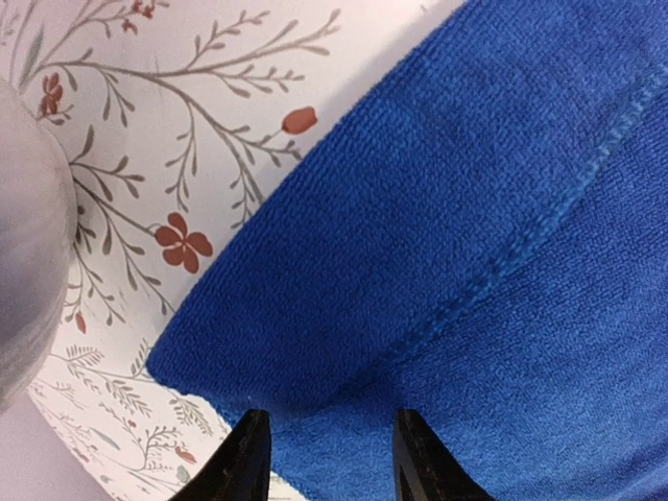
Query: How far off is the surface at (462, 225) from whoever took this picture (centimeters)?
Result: 7.4 cm
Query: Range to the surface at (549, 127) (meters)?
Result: 0.062 m
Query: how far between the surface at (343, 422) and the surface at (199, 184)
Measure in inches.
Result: 3.3 in
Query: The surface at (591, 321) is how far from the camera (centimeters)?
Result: 7.4 cm
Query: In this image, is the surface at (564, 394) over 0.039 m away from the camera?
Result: yes
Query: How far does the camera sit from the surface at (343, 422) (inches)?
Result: 4.1 in
